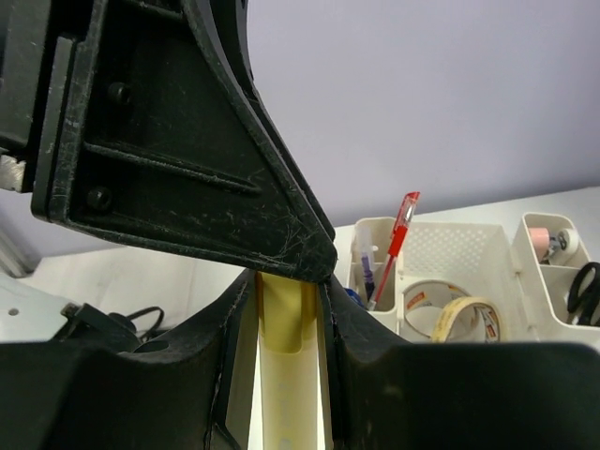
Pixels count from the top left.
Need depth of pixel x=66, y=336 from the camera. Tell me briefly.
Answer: Its depth is about 31.1cm.
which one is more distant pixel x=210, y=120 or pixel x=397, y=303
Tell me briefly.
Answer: Pixel x=397, y=303 is deeper.
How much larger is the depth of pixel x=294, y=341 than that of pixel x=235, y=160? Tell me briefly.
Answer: About 2.8cm further away.
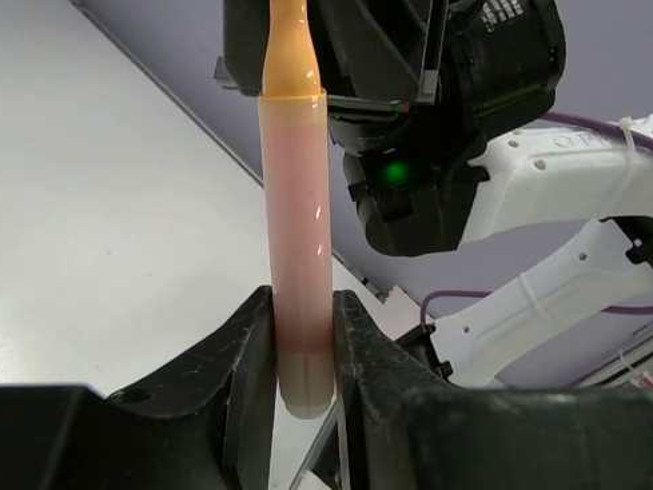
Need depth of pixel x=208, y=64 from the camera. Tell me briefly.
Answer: Its depth is about 81.1cm.
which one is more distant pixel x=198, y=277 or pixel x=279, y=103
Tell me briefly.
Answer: Pixel x=198, y=277 is deeper.
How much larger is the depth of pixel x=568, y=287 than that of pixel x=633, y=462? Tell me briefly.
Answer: About 40.3cm further away.
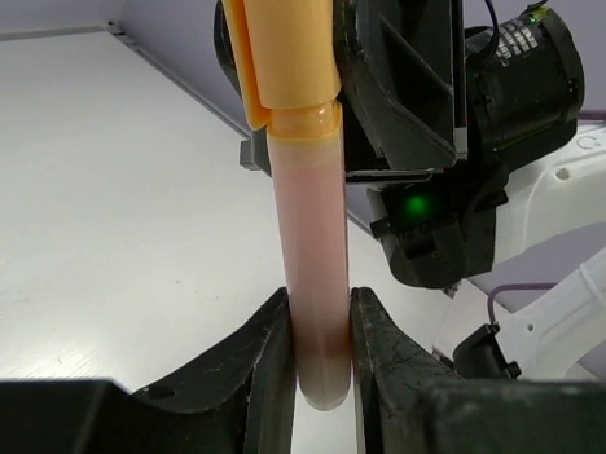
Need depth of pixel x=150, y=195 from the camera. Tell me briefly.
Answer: Its depth is about 61.6cm.
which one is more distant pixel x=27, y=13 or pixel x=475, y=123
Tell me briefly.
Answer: Pixel x=27, y=13 is deeper.
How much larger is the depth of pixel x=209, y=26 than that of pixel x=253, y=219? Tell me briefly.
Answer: About 16.4cm further away.
